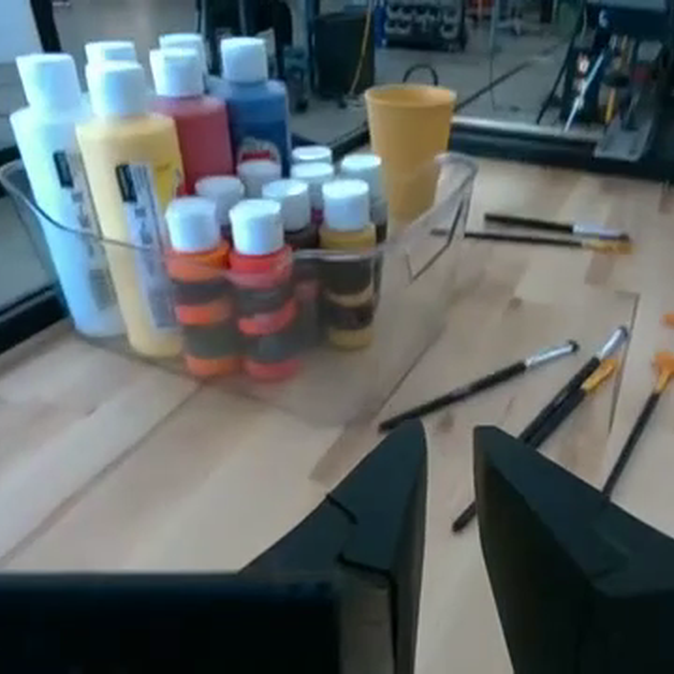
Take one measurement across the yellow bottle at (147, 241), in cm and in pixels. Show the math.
True span ≈ 16.3 cm
Edge pixels: (111, 62), (170, 356)
Span in pixels = sqrt((170 - 111)^2 + (356 - 62)^2) = 300 px
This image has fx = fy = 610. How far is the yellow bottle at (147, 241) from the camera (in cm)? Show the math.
Distance = focal length * true span / span in pixels = 610 * 16.3 / 300 = 33.1 cm
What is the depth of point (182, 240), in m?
0.322
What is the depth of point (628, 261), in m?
0.512
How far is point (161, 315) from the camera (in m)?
0.351
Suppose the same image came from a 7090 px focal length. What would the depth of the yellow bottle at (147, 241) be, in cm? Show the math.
Distance = focal length * true span / span in pixels = 7090 * 16.3 / 300 = 385.2 cm
